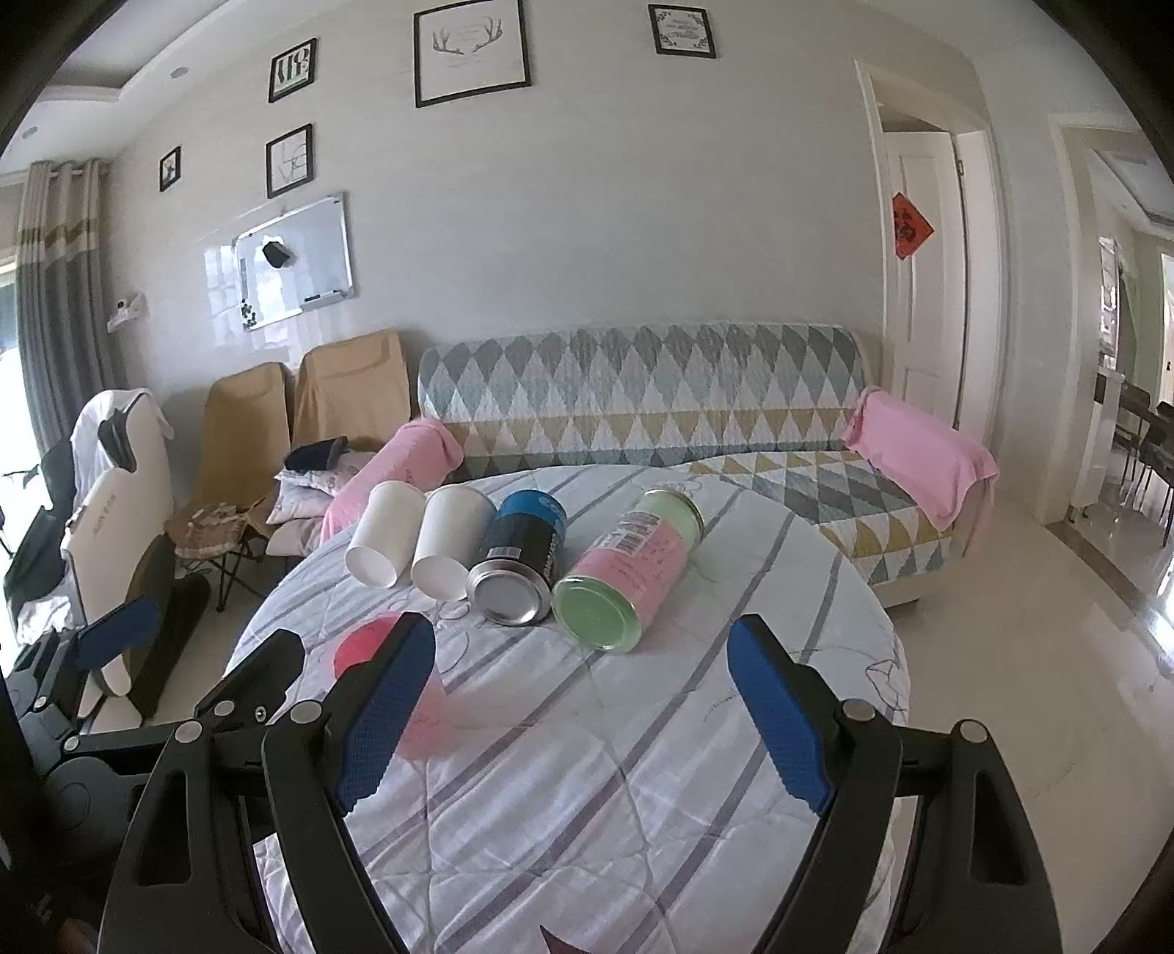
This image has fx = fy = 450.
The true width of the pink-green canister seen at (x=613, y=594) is 2.4 inches.
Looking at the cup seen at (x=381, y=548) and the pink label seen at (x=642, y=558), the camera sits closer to the pink label.
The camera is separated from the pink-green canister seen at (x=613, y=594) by 10.6 inches.
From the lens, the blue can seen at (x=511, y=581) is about 12.1 inches away.
